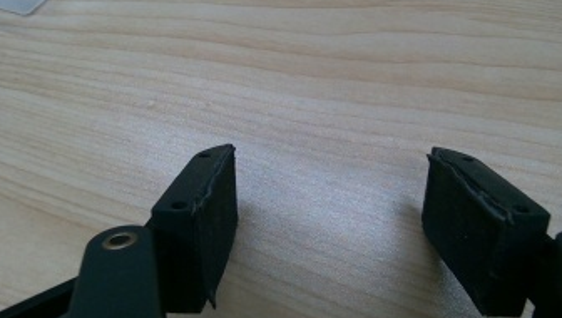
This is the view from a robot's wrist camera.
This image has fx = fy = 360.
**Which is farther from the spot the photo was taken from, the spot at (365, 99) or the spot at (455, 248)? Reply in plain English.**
the spot at (365, 99)

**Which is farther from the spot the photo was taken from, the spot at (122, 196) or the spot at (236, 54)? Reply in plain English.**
the spot at (236, 54)

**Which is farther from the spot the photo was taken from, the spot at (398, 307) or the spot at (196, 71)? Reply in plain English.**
the spot at (196, 71)

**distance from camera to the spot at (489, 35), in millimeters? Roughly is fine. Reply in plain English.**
143 mm or so.

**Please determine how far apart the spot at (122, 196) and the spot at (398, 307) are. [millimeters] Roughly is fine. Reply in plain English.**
About 87 mm.

